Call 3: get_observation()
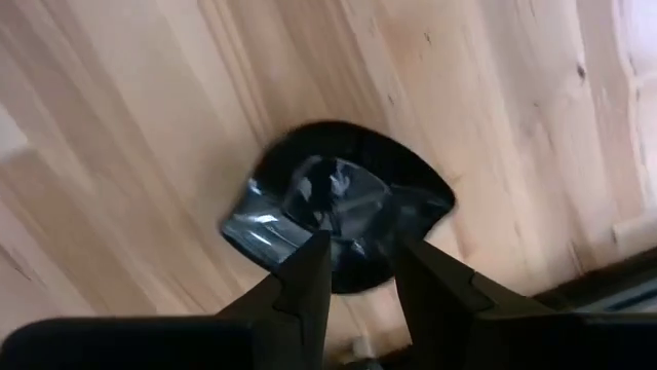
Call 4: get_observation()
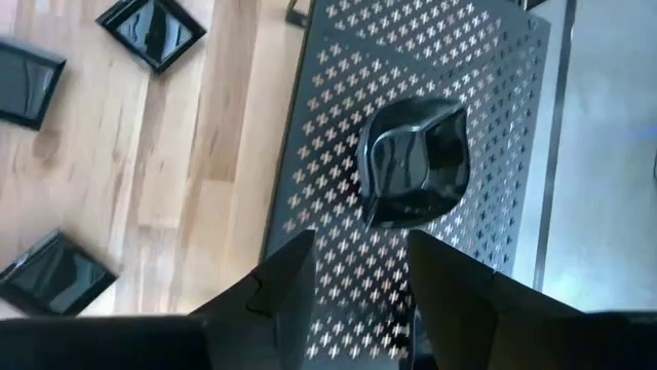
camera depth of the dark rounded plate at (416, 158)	23.2 centimeters
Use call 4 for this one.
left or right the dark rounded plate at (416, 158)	Right
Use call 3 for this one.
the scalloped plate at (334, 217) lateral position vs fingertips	Left 1.1 centimeters
